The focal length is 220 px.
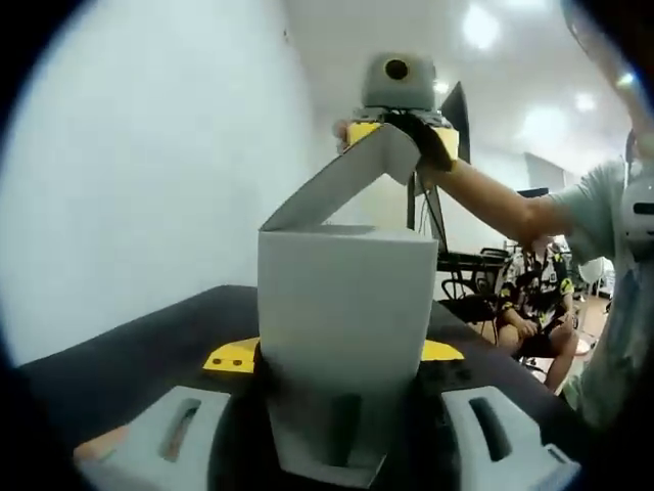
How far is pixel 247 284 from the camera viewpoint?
0.870 meters

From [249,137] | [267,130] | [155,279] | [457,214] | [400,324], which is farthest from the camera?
[457,214]

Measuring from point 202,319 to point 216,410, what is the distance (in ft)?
1.319

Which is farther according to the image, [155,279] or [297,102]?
[297,102]

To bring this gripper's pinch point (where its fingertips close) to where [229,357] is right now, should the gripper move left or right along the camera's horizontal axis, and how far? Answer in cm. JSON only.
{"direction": "left", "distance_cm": 4.5}

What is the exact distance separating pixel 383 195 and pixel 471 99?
163.7 centimetres

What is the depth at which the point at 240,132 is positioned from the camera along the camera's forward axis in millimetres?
723

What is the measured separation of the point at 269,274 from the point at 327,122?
2654mm

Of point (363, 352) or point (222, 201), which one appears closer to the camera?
point (363, 352)

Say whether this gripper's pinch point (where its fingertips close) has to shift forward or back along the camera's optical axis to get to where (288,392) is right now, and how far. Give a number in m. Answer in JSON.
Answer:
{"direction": "back", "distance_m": 0.044}

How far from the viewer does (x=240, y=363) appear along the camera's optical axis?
7.9 cm

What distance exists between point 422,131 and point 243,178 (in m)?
0.796

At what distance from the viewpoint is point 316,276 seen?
75mm

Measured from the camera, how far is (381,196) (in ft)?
7.716

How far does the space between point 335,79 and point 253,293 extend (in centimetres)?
217.8

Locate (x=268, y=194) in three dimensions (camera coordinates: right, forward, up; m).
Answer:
(-0.335, 1.088, 0.269)

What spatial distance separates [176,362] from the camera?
8.09 inches

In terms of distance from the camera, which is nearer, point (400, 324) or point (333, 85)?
point (400, 324)

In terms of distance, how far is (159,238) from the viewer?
382 mm

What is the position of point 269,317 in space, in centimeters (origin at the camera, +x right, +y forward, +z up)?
(-2.5, 8.0, -2.8)

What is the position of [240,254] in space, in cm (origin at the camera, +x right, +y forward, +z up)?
(-36.2, 80.9, -3.3)

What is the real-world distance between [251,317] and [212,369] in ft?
1.222

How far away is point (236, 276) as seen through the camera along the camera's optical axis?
774 millimetres

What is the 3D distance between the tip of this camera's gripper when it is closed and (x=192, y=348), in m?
0.267

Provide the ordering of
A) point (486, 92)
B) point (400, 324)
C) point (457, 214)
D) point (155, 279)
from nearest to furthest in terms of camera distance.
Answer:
point (400, 324)
point (155, 279)
point (486, 92)
point (457, 214)

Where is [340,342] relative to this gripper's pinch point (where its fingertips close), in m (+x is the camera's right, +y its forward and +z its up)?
(0.006, -0.049, 0.015)

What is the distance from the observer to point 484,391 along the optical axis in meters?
0.048
